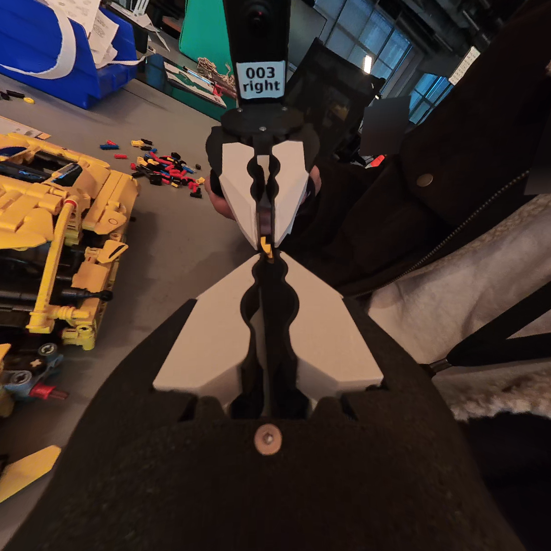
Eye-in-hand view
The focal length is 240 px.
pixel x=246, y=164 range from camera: 6.8 inches
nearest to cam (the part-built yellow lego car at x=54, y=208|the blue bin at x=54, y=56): the part-built yellow lego car
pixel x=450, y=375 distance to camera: 8.2 inches
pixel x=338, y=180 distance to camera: 13.0 inches
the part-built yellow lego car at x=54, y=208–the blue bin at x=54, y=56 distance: 13.2 inches
